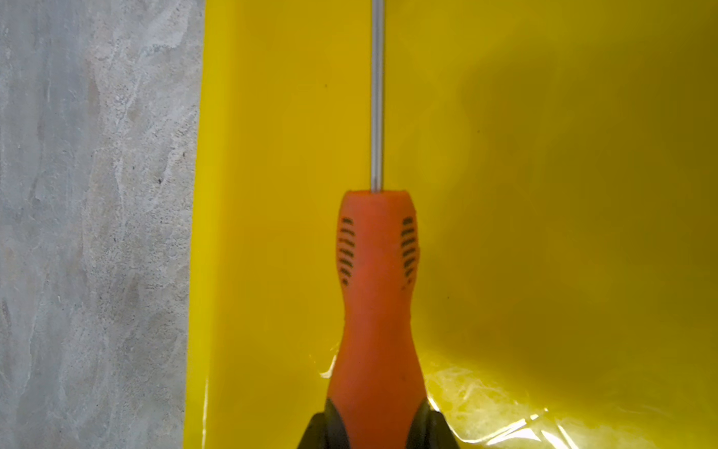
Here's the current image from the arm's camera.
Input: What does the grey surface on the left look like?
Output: It is rough and mottled, with lighter and darker patches like bare concrete.
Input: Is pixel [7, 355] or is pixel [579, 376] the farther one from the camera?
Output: Pixel [7, 355].
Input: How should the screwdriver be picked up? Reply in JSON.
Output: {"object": "screwdriver", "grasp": "close the jaws across the narrow part of the handle", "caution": "keep a firm grip so it doesn't rotate"}
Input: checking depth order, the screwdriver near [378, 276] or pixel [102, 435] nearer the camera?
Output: The screwdriver near [378, 276].
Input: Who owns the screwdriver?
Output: Can't tell from the photo.
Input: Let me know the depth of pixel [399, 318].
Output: ~3 inches.
